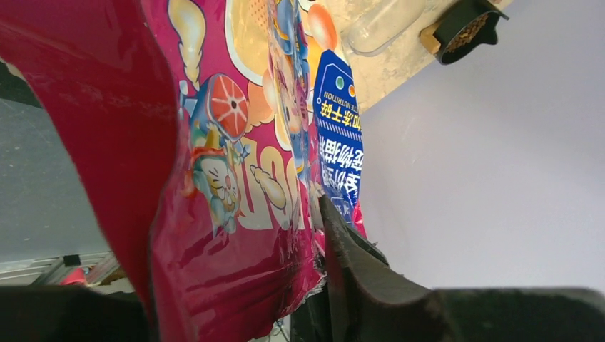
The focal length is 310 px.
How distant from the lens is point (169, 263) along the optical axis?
0.219 feet

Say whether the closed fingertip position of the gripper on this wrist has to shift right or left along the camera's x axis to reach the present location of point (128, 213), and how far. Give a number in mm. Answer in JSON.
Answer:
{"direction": "left", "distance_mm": 30}

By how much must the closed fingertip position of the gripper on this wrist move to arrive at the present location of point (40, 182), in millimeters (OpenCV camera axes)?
(-365, -12, 275)

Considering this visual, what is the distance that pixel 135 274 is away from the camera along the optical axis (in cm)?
6.2

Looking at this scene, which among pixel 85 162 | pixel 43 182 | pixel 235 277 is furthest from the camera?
pixel 43 182

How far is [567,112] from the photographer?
2.041 ft

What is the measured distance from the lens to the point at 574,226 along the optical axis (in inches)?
23.60

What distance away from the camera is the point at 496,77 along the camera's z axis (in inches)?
26.84

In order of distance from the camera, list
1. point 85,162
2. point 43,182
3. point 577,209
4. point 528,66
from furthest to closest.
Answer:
point 528,66 → point 577,209 → point 43,182 → point 85,162

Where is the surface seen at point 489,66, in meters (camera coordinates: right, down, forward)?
(0.414, -0.243, 0.689)

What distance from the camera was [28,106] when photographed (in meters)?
0.320

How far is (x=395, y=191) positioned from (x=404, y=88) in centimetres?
25.8

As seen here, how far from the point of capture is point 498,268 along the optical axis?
64.6cm

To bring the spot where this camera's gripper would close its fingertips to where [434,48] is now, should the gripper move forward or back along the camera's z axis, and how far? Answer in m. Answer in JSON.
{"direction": "forward", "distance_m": 0.432}

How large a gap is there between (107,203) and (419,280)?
29.64 inches

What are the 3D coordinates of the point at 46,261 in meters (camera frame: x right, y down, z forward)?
(-0.520, 0.176, 0.603)

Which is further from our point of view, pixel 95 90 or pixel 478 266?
pixel 478 266

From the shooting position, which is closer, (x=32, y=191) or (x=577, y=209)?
(x=32, y=191)

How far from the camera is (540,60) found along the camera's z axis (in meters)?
0.650

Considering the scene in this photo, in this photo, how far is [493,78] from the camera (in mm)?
684

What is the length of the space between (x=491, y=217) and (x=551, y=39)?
40.0 cm

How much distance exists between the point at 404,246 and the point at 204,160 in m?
0.717

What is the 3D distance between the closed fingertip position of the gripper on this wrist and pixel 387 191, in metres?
0.647

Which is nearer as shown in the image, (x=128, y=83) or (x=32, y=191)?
(x=128, y=83)

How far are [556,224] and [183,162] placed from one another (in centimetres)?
76.3

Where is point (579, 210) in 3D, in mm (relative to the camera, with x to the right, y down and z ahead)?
(539, 73, 599)

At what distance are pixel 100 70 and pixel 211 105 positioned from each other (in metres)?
0.033
